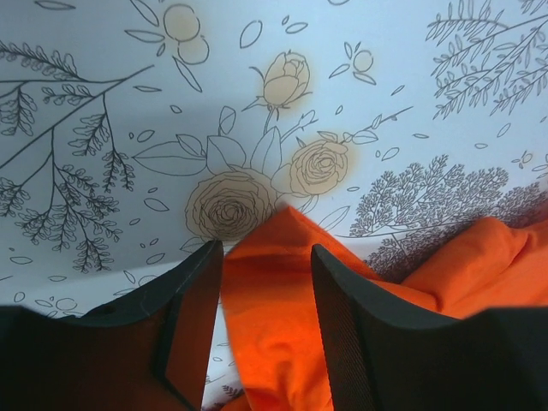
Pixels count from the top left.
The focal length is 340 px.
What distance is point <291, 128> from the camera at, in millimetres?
About 128 millimetres
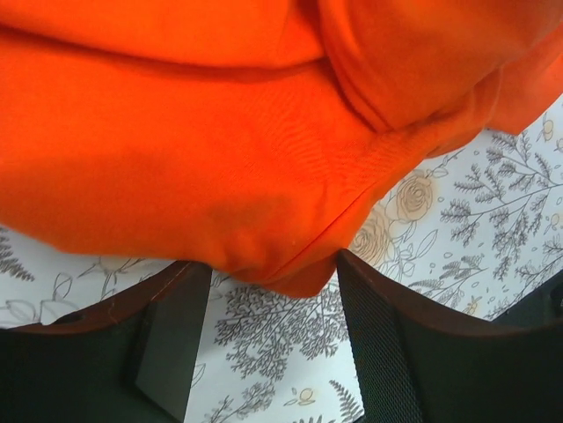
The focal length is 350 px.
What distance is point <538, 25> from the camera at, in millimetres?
About 142 millimetres
